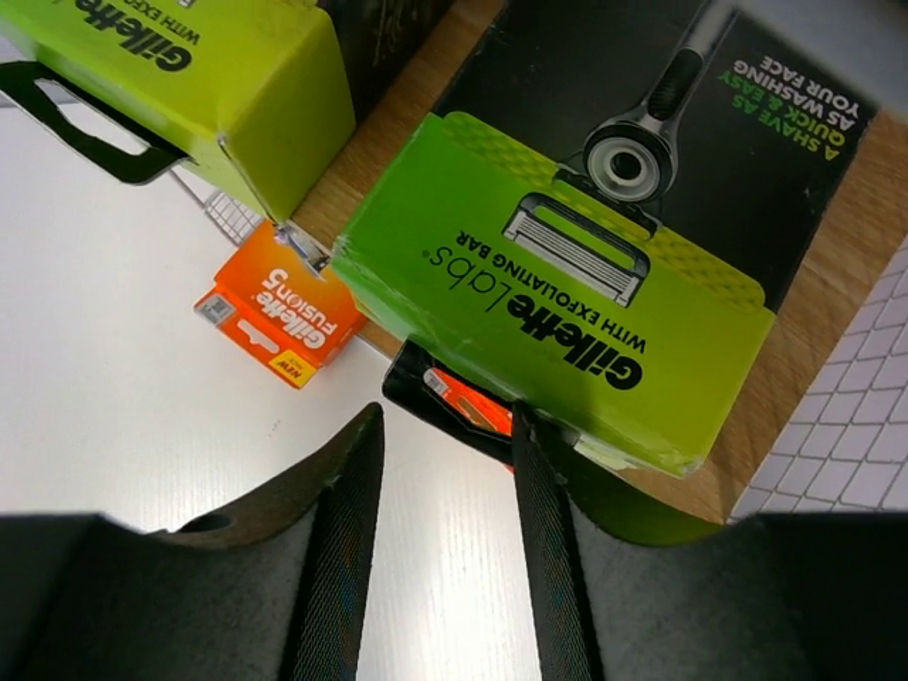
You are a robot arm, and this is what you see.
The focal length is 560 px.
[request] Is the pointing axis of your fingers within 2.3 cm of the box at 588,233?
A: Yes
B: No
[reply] B
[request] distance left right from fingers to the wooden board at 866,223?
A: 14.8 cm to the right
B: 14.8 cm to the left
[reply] A
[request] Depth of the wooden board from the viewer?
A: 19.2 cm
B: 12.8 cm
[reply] A
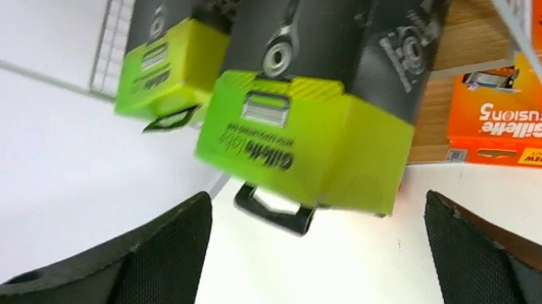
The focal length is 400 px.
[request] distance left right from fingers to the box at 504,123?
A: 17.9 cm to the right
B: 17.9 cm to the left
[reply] A
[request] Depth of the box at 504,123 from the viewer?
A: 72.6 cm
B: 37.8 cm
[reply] B
